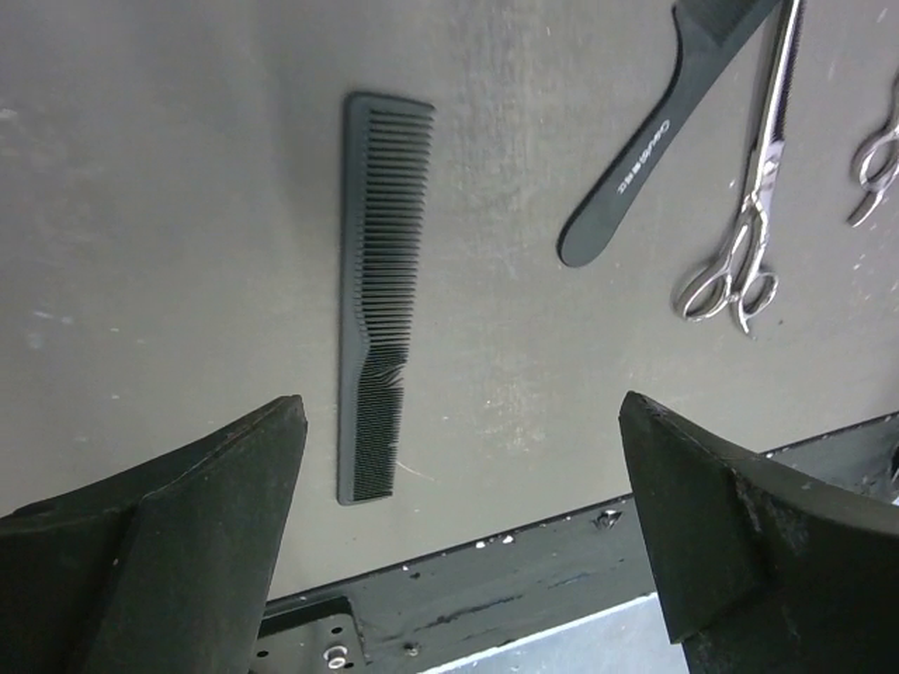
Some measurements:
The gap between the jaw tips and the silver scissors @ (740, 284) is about 18.2 centimeters.
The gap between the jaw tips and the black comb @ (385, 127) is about 9.5 centimeters.
